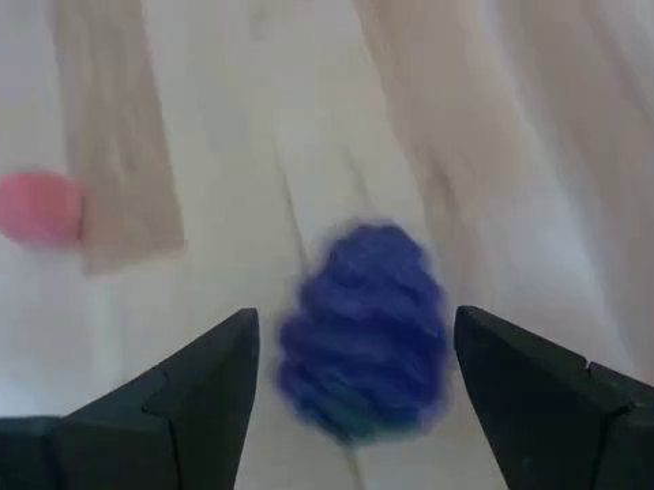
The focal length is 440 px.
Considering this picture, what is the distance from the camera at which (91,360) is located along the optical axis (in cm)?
16.6

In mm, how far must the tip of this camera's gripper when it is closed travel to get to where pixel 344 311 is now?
6

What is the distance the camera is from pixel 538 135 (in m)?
0.152

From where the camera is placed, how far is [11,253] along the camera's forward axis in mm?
181

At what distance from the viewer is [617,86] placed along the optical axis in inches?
5.94

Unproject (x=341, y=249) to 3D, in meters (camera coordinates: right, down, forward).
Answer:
(0.004, 0.001, 0.127)

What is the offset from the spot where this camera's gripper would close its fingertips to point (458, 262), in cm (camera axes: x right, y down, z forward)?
(3.6, -1.3, 4.0)

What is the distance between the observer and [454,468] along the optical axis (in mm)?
137

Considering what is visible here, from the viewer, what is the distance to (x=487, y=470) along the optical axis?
5.35 inches

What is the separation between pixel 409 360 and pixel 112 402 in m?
0.071

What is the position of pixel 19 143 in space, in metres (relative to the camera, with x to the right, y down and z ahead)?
(-0.136, -0.045, 0.191)

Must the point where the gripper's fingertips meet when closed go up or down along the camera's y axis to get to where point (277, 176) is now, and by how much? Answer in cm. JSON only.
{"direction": "up", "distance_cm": 4.5}

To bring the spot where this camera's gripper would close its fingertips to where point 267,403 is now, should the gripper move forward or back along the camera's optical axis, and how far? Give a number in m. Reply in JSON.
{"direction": "forward", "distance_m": 0.042}

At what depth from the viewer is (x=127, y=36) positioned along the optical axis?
0.629 feet

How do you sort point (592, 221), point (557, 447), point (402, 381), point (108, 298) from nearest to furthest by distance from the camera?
point (557, 447) < point (402, 381) < point (592, 221) < point (108, 298)

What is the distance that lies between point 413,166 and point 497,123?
3.3 centimetres

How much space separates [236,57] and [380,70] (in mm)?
59

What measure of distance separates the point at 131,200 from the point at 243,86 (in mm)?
64

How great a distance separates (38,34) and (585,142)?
0.771 feet

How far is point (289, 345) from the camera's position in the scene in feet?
0.385

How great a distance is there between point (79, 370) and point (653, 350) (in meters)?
0.196

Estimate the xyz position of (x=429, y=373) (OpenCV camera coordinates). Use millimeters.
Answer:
(26, 32, 111)

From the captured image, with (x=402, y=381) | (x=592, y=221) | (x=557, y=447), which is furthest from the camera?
(x=592, y=221)

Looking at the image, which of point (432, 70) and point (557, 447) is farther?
point (432, 70)

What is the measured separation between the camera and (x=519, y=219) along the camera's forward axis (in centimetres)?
14.8

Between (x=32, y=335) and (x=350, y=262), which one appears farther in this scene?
(x=32, y=335)
